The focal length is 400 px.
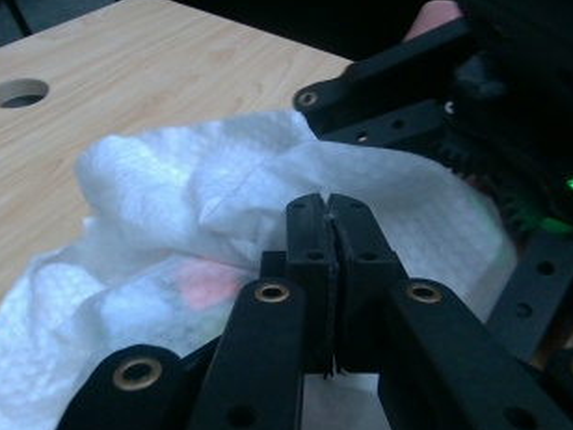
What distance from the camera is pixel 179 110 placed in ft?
1.182

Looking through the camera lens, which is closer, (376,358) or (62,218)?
(376,358)

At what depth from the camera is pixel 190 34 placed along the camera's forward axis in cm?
46.1

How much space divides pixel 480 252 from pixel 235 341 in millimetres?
71

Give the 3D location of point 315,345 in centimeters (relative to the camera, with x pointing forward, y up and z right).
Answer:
(8.0, -2.6, 0.6)

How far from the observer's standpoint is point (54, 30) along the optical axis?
1.452 feet

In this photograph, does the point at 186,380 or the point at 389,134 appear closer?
the point at 186,380

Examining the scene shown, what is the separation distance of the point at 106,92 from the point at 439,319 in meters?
0.385

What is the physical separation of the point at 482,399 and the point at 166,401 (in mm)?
40

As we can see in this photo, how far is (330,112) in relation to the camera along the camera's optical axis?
0.155 m

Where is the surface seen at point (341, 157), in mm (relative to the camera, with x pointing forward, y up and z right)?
(122, 17, 17)

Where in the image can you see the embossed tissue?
[172,224]

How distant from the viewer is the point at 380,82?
0.489ft

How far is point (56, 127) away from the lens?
332 mm

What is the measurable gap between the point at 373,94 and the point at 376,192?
0.175ft

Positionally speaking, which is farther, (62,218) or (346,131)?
(62,218)

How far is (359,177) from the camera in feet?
0.390

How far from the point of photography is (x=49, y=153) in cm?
30.9
